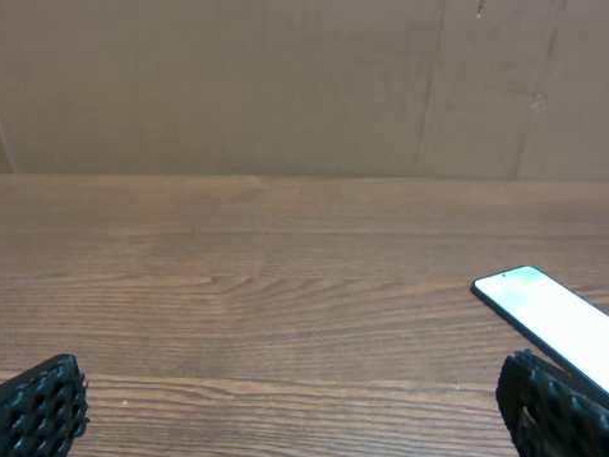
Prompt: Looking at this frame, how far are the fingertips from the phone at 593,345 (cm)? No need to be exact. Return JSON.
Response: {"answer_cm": 33}

